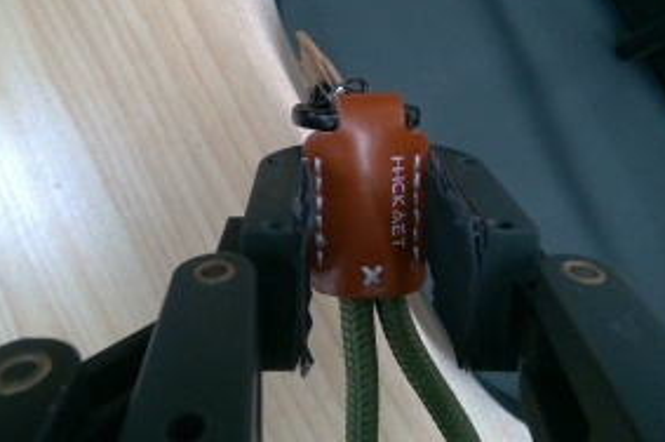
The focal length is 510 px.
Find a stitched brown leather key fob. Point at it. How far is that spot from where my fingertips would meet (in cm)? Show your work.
Where the fingertips would meet: at (363, 189), depth ≈ 11.2 cm
Stitched brown leather key fob: at (367, 158), depth ≈ 8.6 cm
Forward = object depth - fingertip depth = 8.6 - 11.2 = -2.6 cm
Right of the fingertips ≈ -0.1 cm
Down from the fingertips ≈ -0.7 cm
Total distance = sqrt(forward^2 + right^2 + down^2) = sqrt((-2.6)^2 + (-0.1)^2 + (-0.7)^2) = 2.7 cm
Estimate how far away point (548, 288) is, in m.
0.066
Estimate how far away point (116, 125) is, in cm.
24.7
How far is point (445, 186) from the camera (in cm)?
8.3
